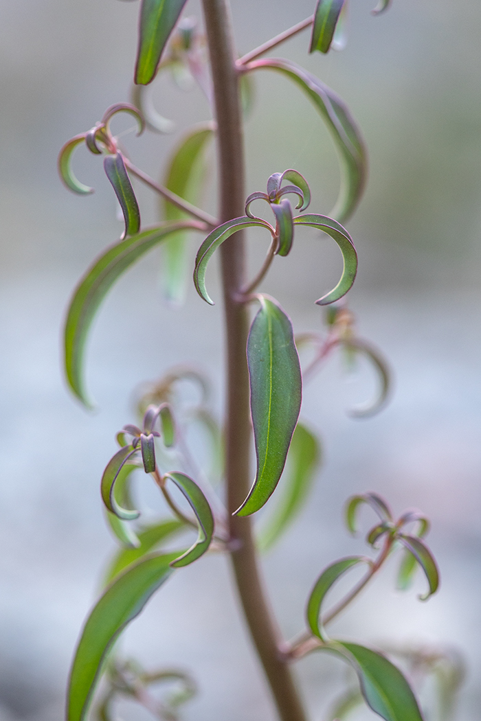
The estimated depth of the curled tendril-like leaf seen at x=67, y=168 from the camera is 197 mm.
In camera coordinates, the spot at pixel x=82, y=305 has a depth of 214 mm.
Straight-line distance, the thin branch seen at x=173, y=197 to the plant stem seen at x=275, y=41: 36 mm.
